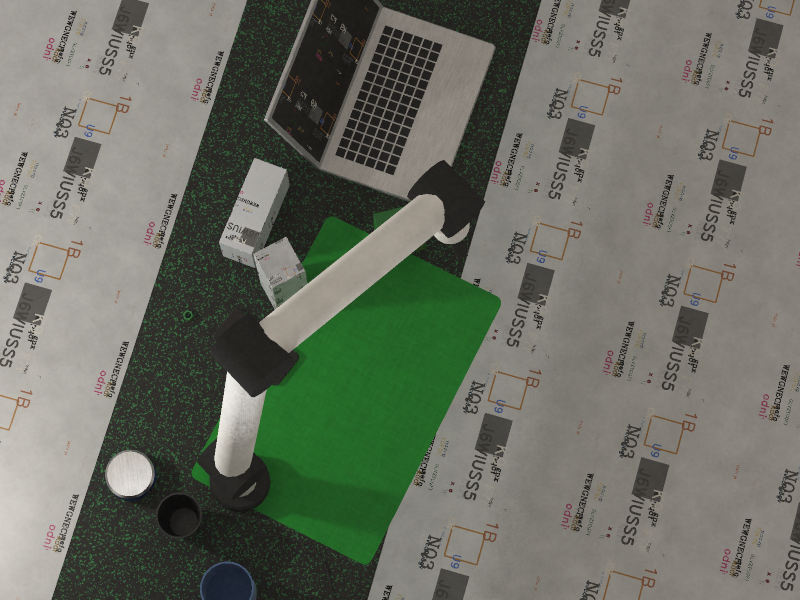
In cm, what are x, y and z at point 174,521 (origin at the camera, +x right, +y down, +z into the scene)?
(-38.8, 38.1, 355.1)

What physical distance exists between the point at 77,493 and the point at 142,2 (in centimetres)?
108.2

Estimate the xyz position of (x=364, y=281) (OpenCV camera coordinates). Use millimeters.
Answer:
(-50, -26, 2932)

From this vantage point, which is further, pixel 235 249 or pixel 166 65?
pixel 166 65

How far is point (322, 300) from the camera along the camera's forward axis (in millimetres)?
2893

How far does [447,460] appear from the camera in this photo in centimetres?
426.6

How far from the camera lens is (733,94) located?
14.624 feet

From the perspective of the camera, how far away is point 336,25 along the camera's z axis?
364.8 centimetres

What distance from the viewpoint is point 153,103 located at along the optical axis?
4448 mm

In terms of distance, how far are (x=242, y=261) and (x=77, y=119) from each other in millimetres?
948

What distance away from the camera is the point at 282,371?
9.433ft

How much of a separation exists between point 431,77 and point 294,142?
302mm

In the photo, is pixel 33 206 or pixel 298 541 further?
pixel 33 206

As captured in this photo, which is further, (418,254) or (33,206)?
(33,206)

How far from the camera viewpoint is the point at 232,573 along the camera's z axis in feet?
11.583

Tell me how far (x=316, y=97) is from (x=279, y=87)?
117 millimetres

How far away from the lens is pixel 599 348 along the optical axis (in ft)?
14.184
